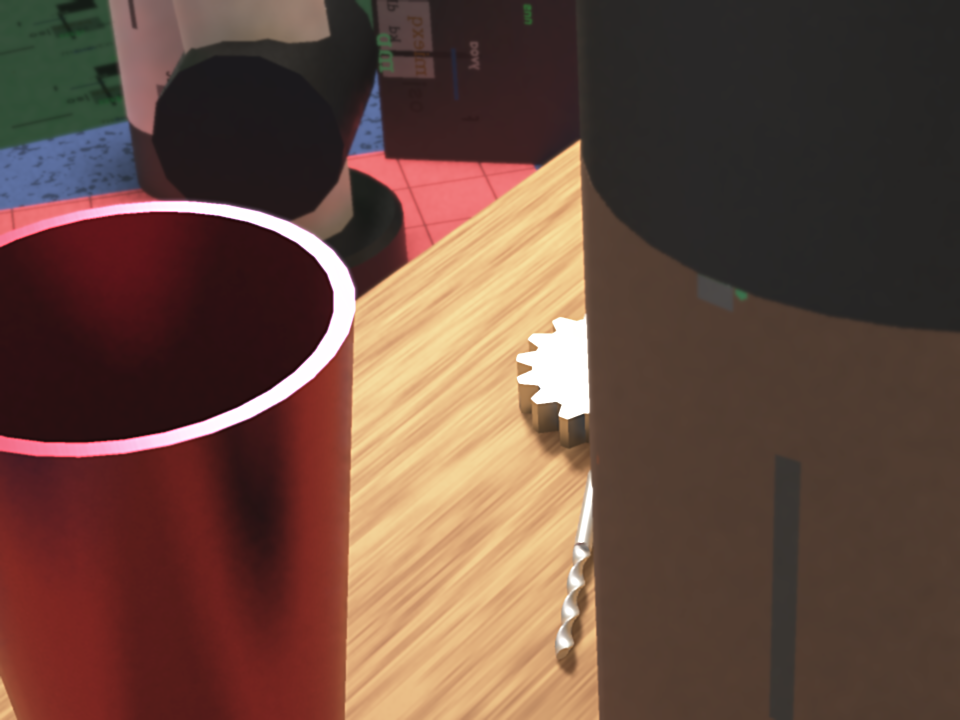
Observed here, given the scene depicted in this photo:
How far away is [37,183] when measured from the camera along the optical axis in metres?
1.212

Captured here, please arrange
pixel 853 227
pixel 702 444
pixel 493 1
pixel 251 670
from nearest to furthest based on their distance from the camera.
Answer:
pixel 853 227 → pixel 702 444 → pixel 251 670 → pixel 493 1

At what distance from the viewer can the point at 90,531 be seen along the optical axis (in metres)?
0.318

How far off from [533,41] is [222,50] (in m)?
0.213

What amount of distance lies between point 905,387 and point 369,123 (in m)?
1.034

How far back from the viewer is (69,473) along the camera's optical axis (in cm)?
31.1

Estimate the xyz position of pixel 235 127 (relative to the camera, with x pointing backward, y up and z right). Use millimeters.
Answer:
(-1017, 106, -111)

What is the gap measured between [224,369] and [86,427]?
0.026m

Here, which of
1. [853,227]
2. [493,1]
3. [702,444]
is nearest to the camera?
[853,227]

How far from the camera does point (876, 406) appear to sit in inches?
9.12

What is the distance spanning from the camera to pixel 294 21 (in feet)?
3.322

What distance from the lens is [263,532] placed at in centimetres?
32.9

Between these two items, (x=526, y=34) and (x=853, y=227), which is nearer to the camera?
(x=853, y=227)

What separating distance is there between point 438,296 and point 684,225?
0.297 metres

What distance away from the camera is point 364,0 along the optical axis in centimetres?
295.6

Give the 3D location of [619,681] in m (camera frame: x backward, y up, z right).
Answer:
(-0.288, -0.041, 0.018)

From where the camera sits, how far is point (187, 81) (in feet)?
3.302

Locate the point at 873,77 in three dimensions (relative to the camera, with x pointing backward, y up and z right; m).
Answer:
(-0.212, 0.027, 0.037)

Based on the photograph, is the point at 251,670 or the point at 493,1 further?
the point at 493,1

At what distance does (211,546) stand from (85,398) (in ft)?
0.207

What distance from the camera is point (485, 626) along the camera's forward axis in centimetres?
42.9

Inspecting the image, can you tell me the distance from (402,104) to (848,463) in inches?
38.13
